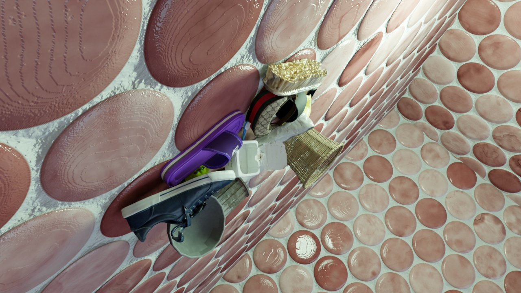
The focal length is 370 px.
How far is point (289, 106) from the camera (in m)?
1.109
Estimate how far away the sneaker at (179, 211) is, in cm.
91.9
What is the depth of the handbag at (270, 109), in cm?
104.6
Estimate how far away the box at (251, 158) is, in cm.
109.9
